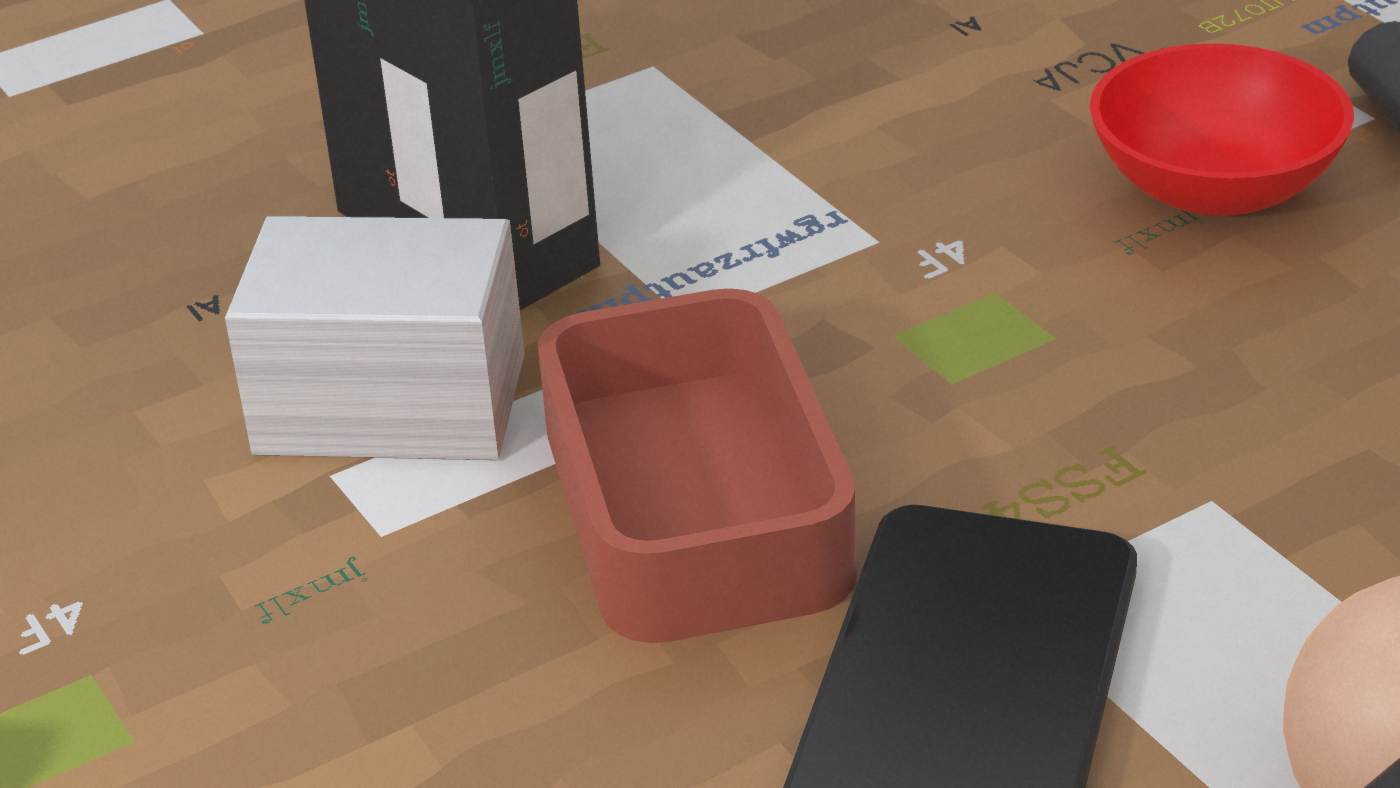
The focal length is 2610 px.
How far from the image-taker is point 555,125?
76.1 centimetres

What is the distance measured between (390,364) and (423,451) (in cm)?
3.1

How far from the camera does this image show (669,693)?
0.650 metres

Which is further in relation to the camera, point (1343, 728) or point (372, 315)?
point (372, 315)

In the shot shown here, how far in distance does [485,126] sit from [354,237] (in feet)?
0.162

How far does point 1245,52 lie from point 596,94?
0.708ft

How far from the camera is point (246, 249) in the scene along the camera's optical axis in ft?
2.688

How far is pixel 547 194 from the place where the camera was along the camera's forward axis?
77.1 cm

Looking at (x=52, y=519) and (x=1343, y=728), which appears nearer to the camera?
(x=1343, y=728)

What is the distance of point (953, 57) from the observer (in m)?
0.893

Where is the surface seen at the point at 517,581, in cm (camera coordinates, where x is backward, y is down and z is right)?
(-68.6, 4.9, -4.8)

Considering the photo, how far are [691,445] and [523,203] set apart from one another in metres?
0.095

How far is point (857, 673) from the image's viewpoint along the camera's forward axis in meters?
0.640

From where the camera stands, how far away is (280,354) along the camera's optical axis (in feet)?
2.332

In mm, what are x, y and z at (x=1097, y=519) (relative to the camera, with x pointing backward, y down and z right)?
(-695, 33, 106)

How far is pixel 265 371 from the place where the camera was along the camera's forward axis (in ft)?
2.346
